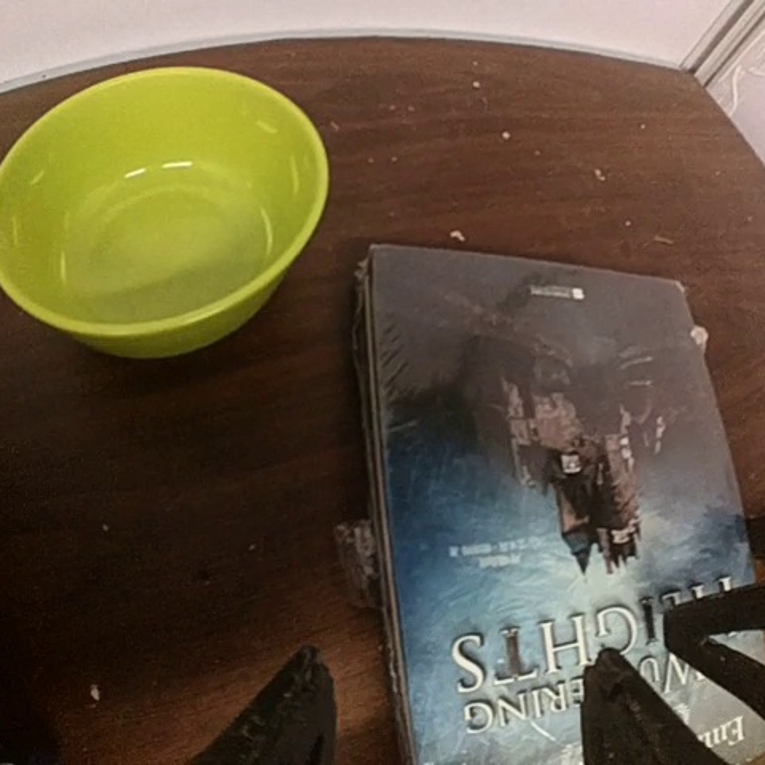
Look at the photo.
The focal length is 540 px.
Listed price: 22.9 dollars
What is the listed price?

22.9 dollars

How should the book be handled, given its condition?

Gently, as its edges look worn.

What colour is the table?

The table is dark brown.

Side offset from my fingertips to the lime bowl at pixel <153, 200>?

12.1 cm left

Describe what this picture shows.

A yellow-green bowl and a copy of Wuthering Heights sit on a dark wooden table, with black gripper fingers at the bottom of the view.

